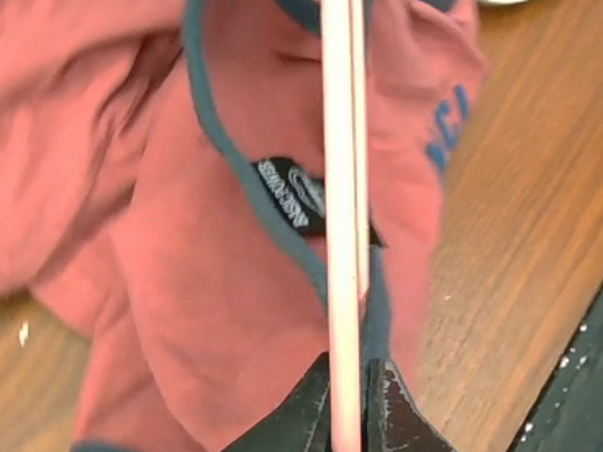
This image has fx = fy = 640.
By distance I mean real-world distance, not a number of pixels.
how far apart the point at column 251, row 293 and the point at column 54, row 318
13.4 cm.

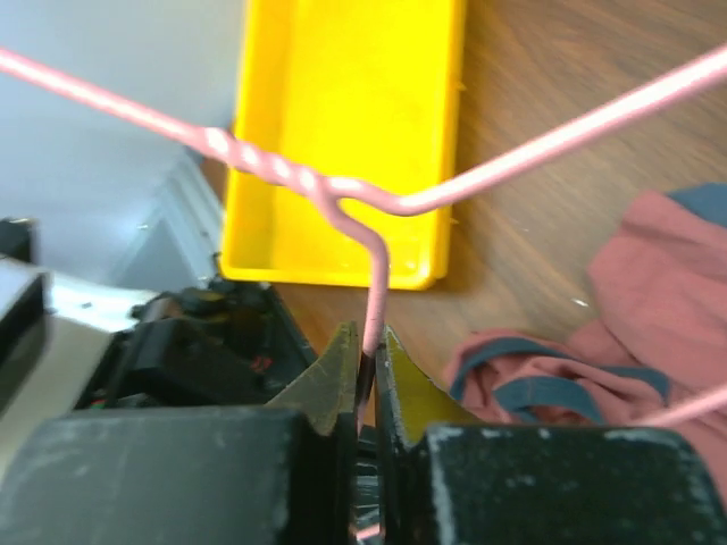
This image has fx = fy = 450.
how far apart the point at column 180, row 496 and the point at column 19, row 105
59.4 cm.

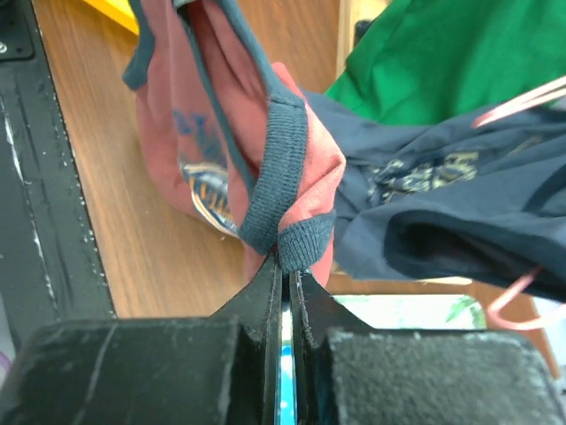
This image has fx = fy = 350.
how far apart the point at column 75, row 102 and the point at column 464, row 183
52.6 cm.

